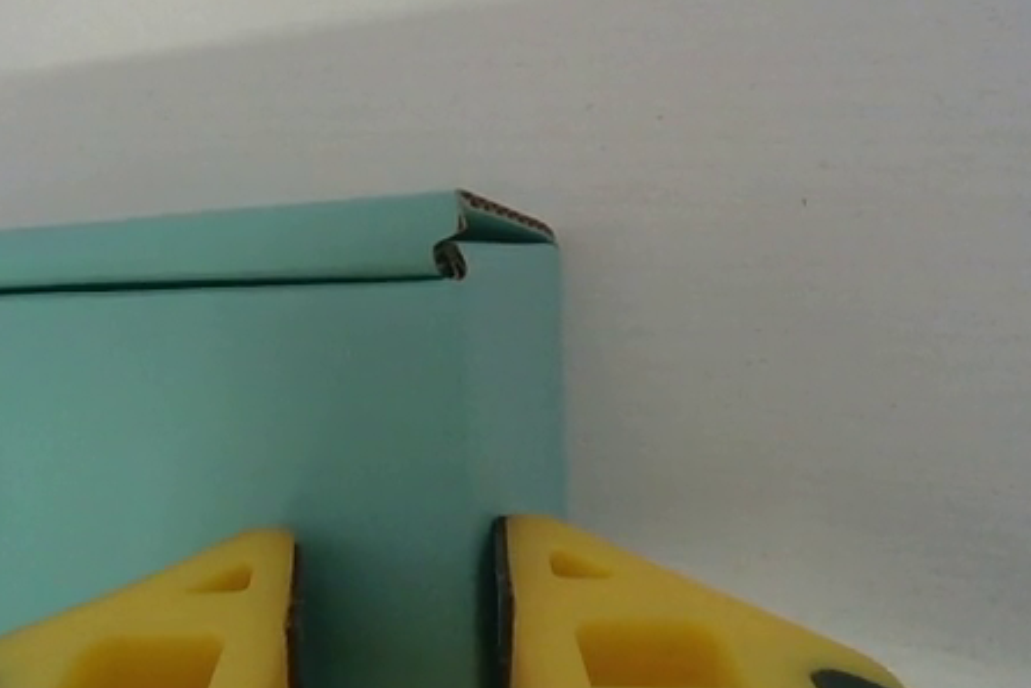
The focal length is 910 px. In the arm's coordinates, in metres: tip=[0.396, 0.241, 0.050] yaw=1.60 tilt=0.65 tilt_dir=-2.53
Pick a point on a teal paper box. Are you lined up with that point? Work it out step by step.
Teal paper box: at (28, 415)
Going straight down, the gripper lands at: (401, 578)
Error right in the image ≈ -0.041 m
Error up in the image ≈ 0.016 m
Image right, in the arm's axes = (cos(yaw), sin(yaw)) = (cos(1.60), sin(1.60)) = (-0.029, 1.000)
Image up, in the arm's axes = (-sin(yaw), cos(yaw)) = (-1.000, -0.029)
Move = error right * image right + error up * image up = -0.041 * (-0.029, 1.000) + 0.016 * (-1.000, -0.029) = (-0.015, -0.041) m
Goal = tip + move = (0.396, 0.241) + (-0.015, -0.041) = (0.381, 0.200) m
Length of the move = sqrt((-0.015)^2 + (-0.041)^2) = 0.044 m
Lined up (within 0.02 m)? 0.044 >= 0.02, so no
